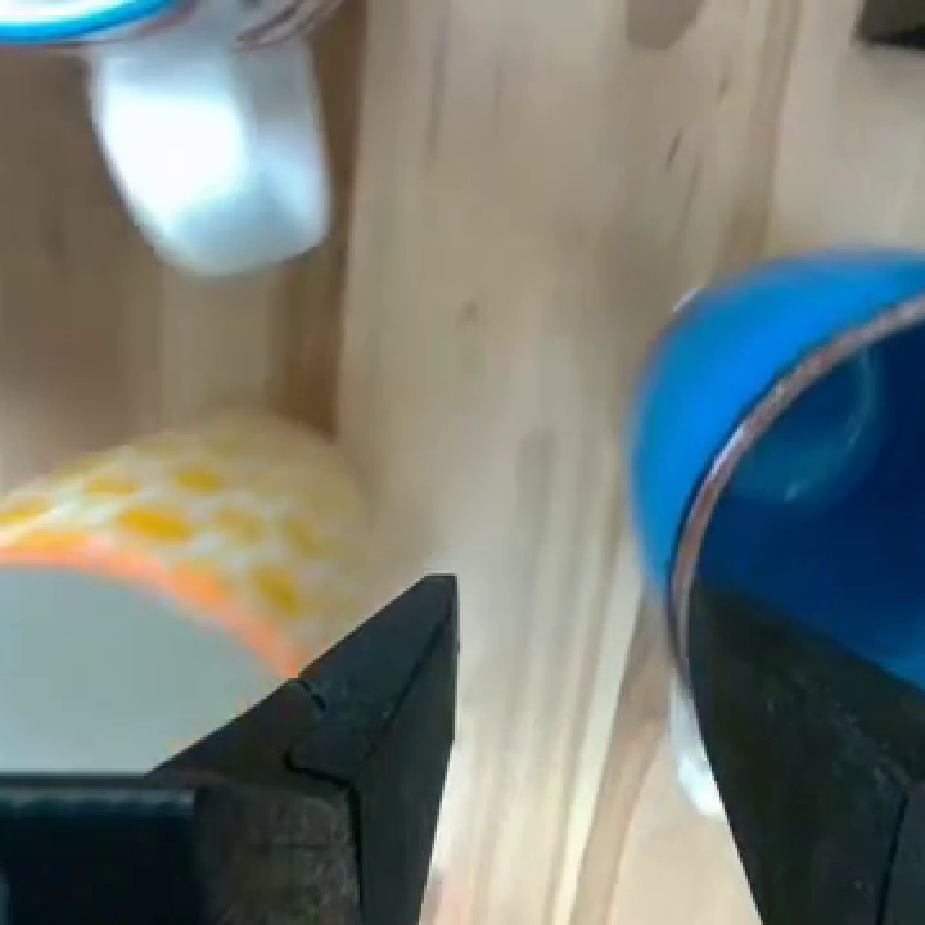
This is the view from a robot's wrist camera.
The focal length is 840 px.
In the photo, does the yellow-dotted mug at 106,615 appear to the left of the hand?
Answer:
Yes.
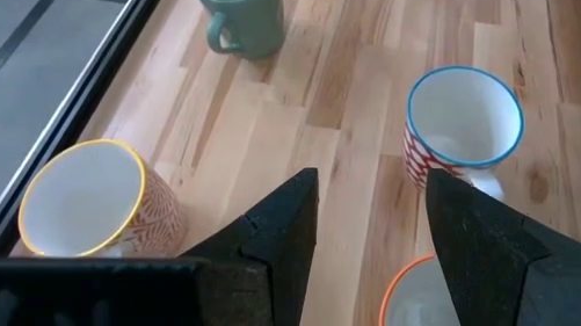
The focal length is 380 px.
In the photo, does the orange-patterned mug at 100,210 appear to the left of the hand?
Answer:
Yes.
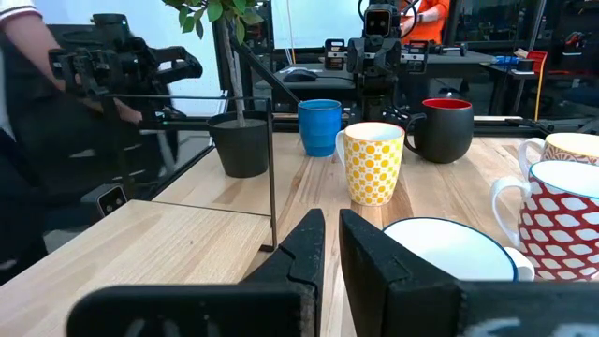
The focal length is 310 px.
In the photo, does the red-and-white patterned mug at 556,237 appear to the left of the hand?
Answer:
No.
